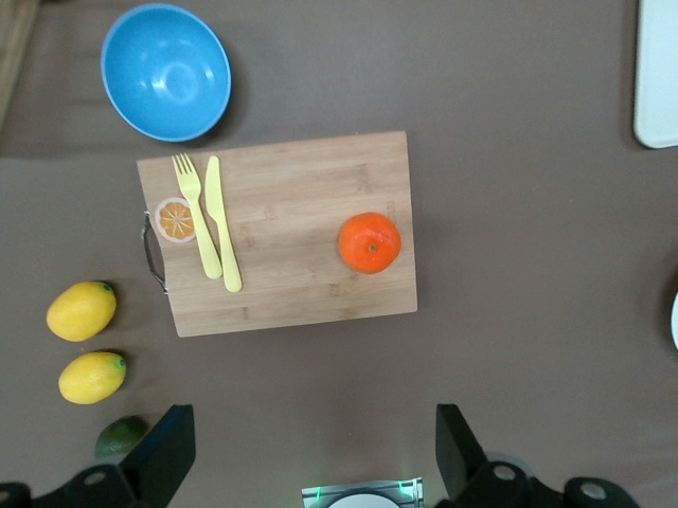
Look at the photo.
(1) Where do I need to move, side to side and up and down, to be pointing at the orange at (368, 237) in millimeters?
Solution: 39 mm to the right and 59 mm up.
(2) how far ahead along the gripper direction is the orange at (368, 237)
In millimeters, please.
Solution: 313 mm forward.
